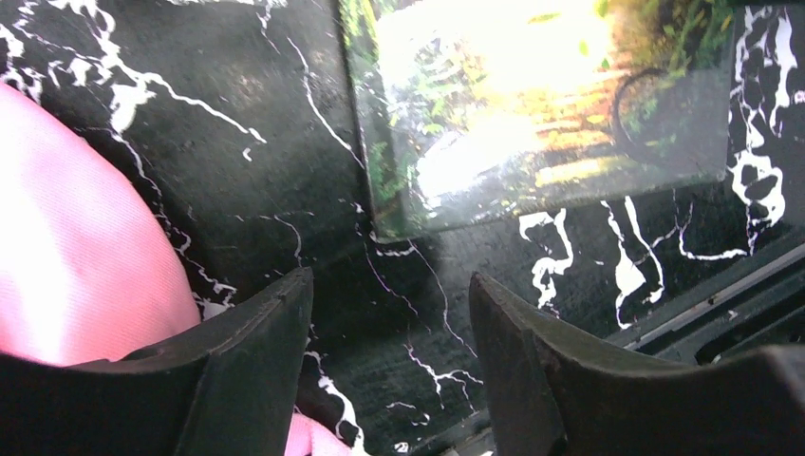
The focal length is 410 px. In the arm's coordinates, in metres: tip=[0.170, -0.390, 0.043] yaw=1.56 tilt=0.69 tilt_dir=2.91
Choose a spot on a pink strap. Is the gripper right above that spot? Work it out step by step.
Pink strap: pixel (96, 299)
Where the gripper would land: (379, 263)
Error right in the image ≈ -0.084 m
Error up in the image ≈ 0.007 m (measured parallel to the ground, though from here the point appears below the landing spot)
Image right, in the arm's axes = (cos(yaw), sin(yaw)) = (cos(1.56), sin(1.56)) = (0.011, 1.000)
Image up, in the arm's axes = (-sin(yaw), cos(yaw)) = (-1.000, 0.011)
Move = error right × image right + error up × image up = -0.084 × (0.011, 1.000) + 0.007 × (-1.000, 0.011) = (-0.008, -0.084) m
New position = tip + move = (0.170, -0.390) + (-0.008, -0.084) = (0.162, -0.474) m
Length of the move = √((-0.008)² + (-0.084)²) = 0.084 m
Lined up (within 0.02 m)? 0.084 ≥ 0.02, so no
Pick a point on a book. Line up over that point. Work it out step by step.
Book: pixel (543, 104)
Where the gripper would land: (379, 263)
Error right in the image ≈ 0.061 m
Error up in the image ≈ 0.063 m
Image right, in the arm's axes = (cos(yaw), sin(yaw)) = (cos(1.56), sin(1.56)) = (0.011, 1.000)
Image up, in the arm's axes = (-sin(yaw), cos(yaw)) = (-1.000, 0.011)
Move = error right × image right + error up × image up = 0.061 × (0.011, 1.000) + 0.063 × (-1.000, 0.011) = (-0.062, 0.062) m
New position = tip + move = (0.170, -0.390) + (-0.062, 0.062) = (0.108, -0.328) m
Length of the move = √((-0.062)² + 0.062²) = 0.088 m
Lined up to begin with (within 0.02 m)? 0.088 ≥ 0.02, so no
